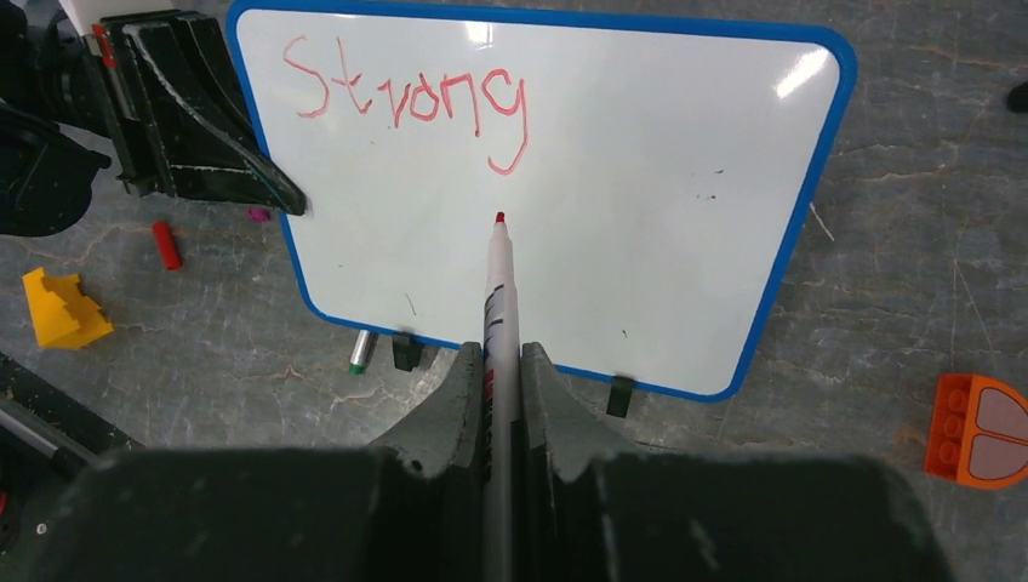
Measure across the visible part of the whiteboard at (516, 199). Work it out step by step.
True size ≈ 27.4 cm
Edge pixels: (300, 187), (804, 215)
Size in the image = √((804 − 300)² + (215 − 187)²) = 505 px
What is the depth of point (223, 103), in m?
0.308
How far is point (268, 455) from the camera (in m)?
0.034
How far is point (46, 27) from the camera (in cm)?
30.7
